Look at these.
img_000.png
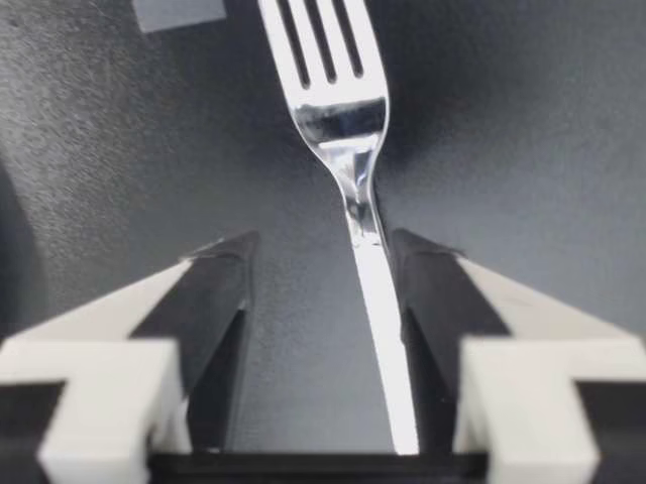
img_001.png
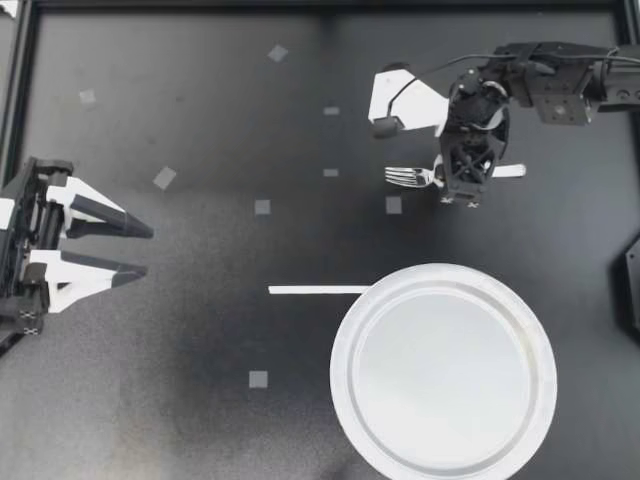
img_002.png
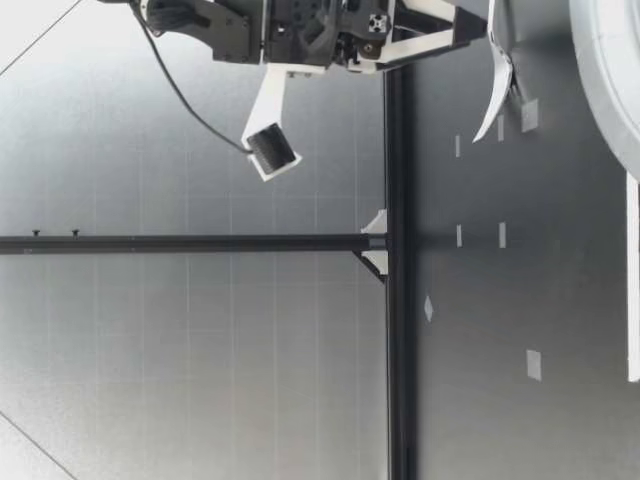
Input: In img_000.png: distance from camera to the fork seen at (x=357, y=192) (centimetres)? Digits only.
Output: 18.1
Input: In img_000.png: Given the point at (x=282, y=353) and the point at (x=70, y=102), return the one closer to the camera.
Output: point at (x=70, y=102)
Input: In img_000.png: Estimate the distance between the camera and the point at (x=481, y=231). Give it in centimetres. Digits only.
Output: 19.1
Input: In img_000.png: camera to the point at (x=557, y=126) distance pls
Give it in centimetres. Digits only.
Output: 17.3
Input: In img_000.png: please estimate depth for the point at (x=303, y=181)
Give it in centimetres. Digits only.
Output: 18.6
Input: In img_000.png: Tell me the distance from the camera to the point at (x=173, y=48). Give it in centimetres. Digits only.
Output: 17.0
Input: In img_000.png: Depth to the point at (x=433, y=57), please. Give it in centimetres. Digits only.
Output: 16.7
